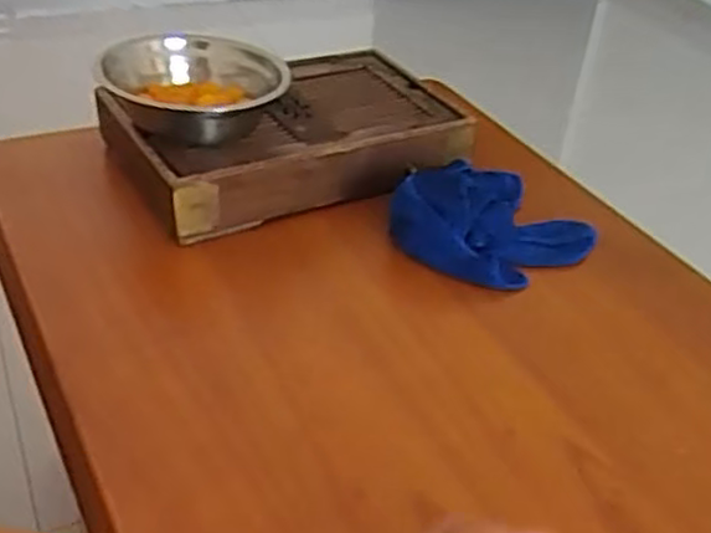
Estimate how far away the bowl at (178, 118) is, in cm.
76.1
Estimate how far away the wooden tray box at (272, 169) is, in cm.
81.2
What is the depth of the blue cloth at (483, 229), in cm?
74.4
